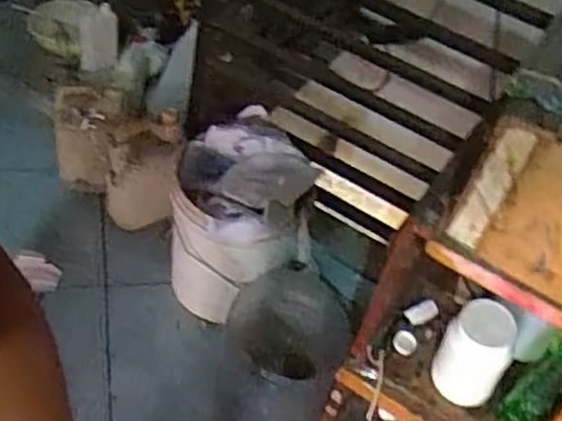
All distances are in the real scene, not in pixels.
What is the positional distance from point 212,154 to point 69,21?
0.76 m

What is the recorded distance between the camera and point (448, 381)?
1.14 metres

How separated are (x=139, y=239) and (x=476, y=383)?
3.208 feet

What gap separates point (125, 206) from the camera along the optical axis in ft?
5.81

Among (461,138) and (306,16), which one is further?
(306,16)

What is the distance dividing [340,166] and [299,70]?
236mm

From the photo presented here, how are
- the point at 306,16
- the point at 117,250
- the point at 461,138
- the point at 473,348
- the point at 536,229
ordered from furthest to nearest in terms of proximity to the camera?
the point at 117,250 → the point at 306,16 → the point at 461,138 → the point at 473,348 → the point at 536,229

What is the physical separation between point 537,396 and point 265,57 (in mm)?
952

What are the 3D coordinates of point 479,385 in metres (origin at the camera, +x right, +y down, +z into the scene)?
(0.301, 0.265, 1.127)

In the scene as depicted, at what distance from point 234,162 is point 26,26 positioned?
918mm

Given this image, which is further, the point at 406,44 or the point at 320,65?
the point at 320,65

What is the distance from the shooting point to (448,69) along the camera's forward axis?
1365mm

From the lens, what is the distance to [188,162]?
5.237 feet

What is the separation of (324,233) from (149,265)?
440 mm

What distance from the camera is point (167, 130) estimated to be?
5.356 ft

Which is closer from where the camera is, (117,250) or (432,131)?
(432,131)

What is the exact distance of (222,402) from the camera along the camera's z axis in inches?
61.32

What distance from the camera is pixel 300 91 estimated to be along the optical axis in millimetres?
1641

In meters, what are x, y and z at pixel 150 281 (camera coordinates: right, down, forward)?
(-0.317, 0.172, 1.754)

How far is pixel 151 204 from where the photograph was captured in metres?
1.72

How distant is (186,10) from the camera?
2.15 meters

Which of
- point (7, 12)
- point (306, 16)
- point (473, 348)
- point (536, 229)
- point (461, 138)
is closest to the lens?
point (536, 229)

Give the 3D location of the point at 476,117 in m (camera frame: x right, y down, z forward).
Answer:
(0.364, -0.175, 1.367)
